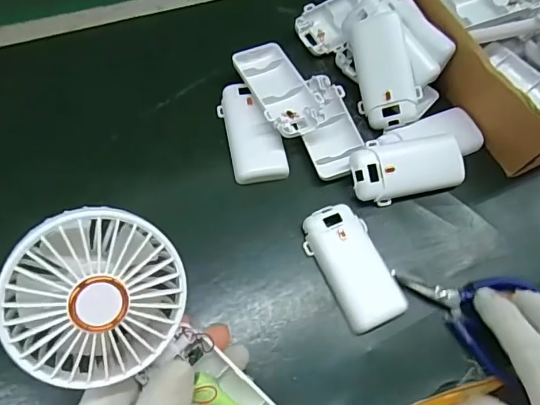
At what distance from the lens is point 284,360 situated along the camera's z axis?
0.320 m

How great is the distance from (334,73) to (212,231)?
191 millimetres

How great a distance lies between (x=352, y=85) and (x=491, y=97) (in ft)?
0.375

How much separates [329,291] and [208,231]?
0.336 feet

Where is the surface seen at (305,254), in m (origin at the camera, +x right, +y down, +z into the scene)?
(0.027, 0.040, 0.351)

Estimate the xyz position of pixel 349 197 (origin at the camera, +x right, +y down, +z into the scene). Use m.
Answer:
(0.064, -0.004, 0.373)

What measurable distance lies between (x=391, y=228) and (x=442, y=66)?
0.481 ft

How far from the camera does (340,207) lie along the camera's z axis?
1.177 feet

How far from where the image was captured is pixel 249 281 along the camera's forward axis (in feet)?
1.114

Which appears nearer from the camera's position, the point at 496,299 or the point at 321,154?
the point at 496,299

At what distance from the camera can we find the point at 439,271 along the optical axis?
1.158 ft

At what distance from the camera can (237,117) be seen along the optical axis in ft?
1.266

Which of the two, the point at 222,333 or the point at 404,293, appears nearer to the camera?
the point at 222,333

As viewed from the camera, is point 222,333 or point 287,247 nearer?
point 222,333

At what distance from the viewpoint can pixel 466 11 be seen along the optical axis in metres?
0.408

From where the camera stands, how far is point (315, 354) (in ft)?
1.063

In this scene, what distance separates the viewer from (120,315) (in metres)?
0.223

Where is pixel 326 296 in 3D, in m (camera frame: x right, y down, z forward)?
(0.041, 0.069, 0.340)

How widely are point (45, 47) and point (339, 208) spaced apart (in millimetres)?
295

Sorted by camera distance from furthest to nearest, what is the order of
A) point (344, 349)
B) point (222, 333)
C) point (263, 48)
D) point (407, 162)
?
point (263, 48) > point (407, 162) > point (344, 349) > point (222, 333)

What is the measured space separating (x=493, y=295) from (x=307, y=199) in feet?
0.491

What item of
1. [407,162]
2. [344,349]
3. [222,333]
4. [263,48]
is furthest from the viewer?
[263,48]

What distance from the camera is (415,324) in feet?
1.106
